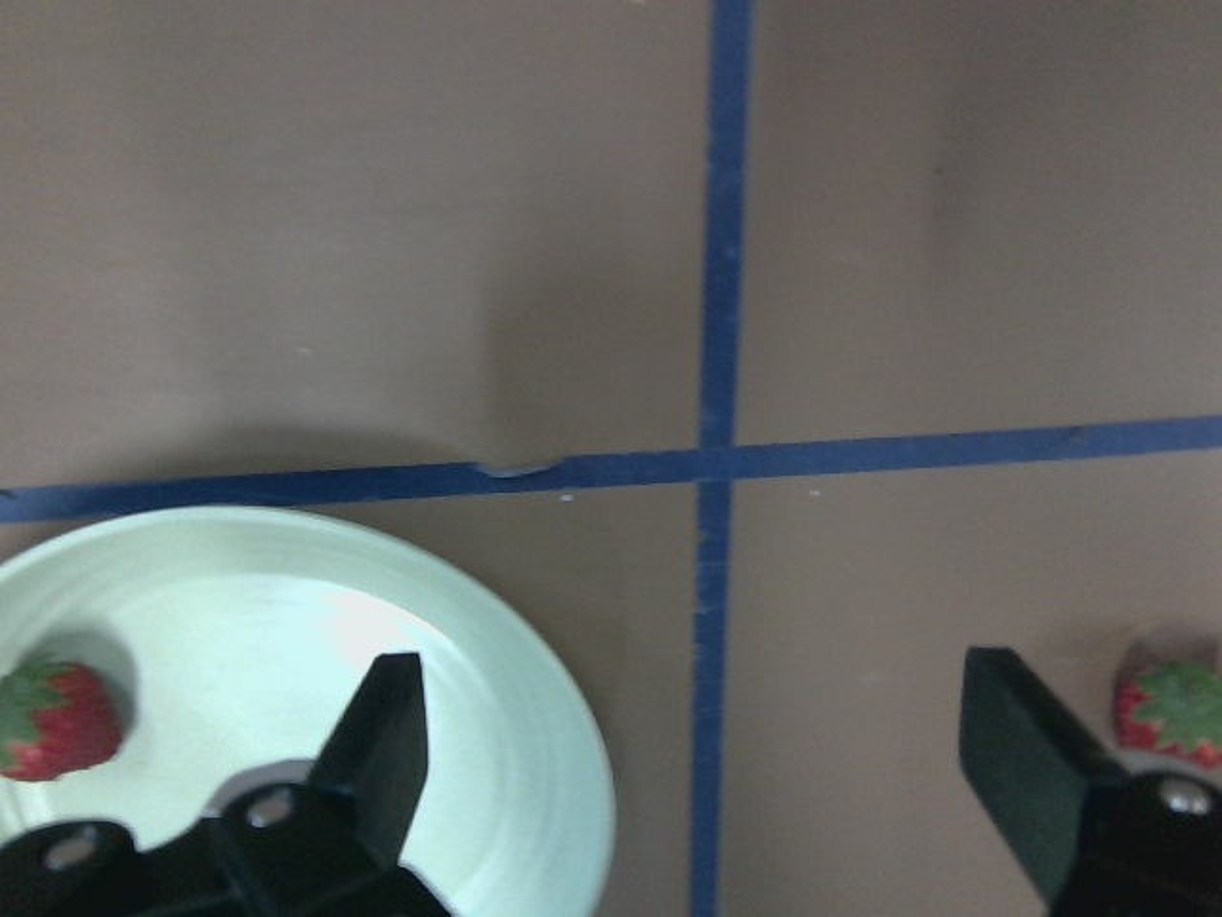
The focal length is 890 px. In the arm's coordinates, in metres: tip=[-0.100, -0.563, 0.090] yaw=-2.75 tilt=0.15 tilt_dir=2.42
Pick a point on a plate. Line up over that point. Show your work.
Plate: pixel (235, 621)
Where the gripper would land: (652, 487)
Error right in the picture ≈ -0.114 m
Error up in the picture ≈ -0.032 m
Picture right, in the arm's axes = (cos(yaw), sin(yaw)) = (cos(-2.75), sin(-2.75)) = (-0.924, -0.382)
Picture up, in the arm's axes = (-sin(yaw), cos(yaw)) = (0.382, -0.924)
Move = error right × picture right + error up × picture up = -0.114 × (-0.924, -0.382) + (-0.032) × (0.382, -0.924) = (0.093, 0.073) m
Target = tip + move = (-0.100, -0.563) + (0.093, 0.073) = (-0.007, -0.490) m
Length of the move = √(0.093² + 0.073²) = 0.118 m
Lined up before the move (within 0.02 m)? 0.118 ≥ 0.02, so no
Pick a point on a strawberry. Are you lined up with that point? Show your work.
Strawberry: pixel (62, 726)
Where the gripper would land: (652, 487)
Error right in the picture ≈ -0.155 m
Error up in the picture ≈ -0.050 m
Picture right, in the arm's axes = (cos(yaw), sin(yaw)) = (cos(-2.75), sin(-2.75)) = (-0.924, -0.382)
Picture up, in the arm's axes = (-sin(yaw), cos(yaw)) = (0.382, -0.924)
Move = error right × picture right + error up × picture up = -0.155 × (-0.924, -0.382) + (-0.050) × (0.382, -0.924) = (0.124, 0.105) m
Target = tip + move = (-0.100, -0.563) + (0.124, 0.105) = (0.024, -0.458) m
Length of the move = √(0.124² + 0.105²) = 0.162 m
Lined up (within 0.02 m)? 0.162 ≥ 0.02, so no
